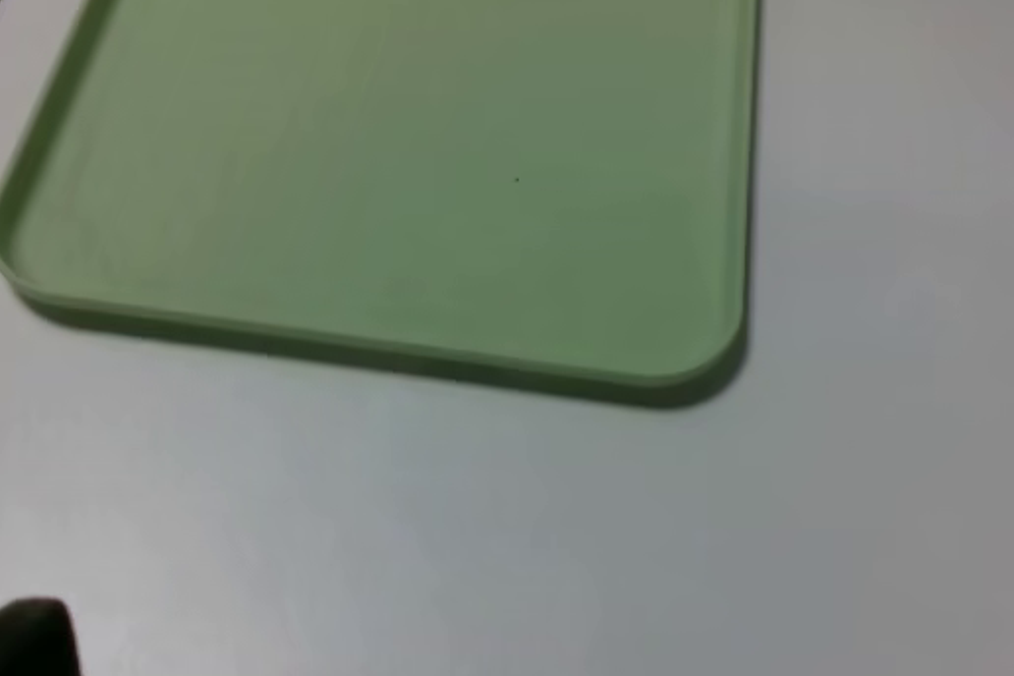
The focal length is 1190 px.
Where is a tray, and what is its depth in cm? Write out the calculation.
Position in the image: (401, 118)
Endpoints: (33, 120), (752, 155)
Size in the image = √((752 - 33)² + (155 - 120)²) = 720 px
Actual size ≈ 27.0 cm
Depth = focal length × actual size / size in the image = 1190 × 27.0 / 720 = 44.6 cm
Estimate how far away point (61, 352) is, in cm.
40.1
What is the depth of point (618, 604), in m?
0.366
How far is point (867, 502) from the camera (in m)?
0.390
